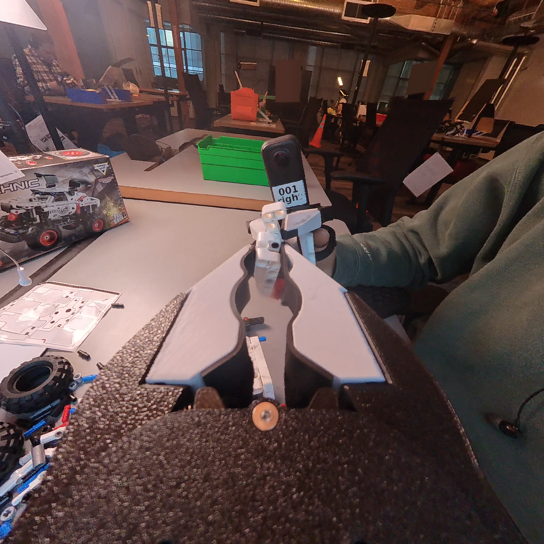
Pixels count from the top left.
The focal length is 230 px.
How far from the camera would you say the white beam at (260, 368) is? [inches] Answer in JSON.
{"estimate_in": 7.9}
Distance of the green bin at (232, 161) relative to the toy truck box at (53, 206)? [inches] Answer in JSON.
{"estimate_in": 17.8}
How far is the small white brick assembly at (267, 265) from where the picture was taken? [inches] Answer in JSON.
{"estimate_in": 5.1}
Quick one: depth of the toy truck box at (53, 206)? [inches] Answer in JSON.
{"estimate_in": 15.9}
